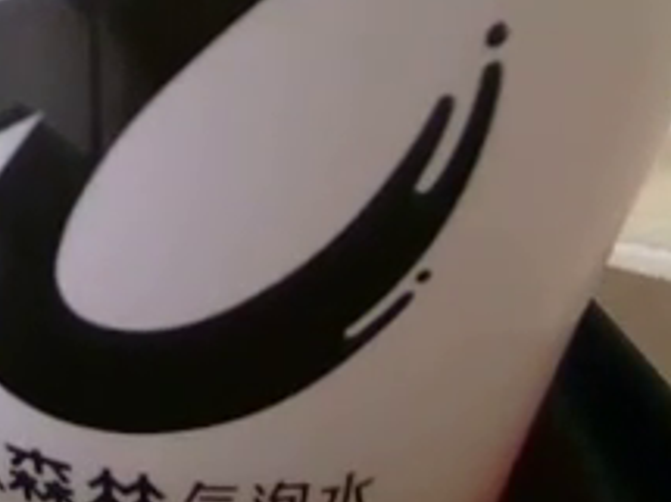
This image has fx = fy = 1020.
Input: what depth is the bottle at <173, 154> at
(Unit: inches)
Output: 2.3
Input: So how far away from us is the spot at <594, 419> in this picture in inches?
Output: 3.8
Input: Which has the larger depth value, the spot at <666, 257> or the spot at <294, 313>?
Output: spot at <666, 257>
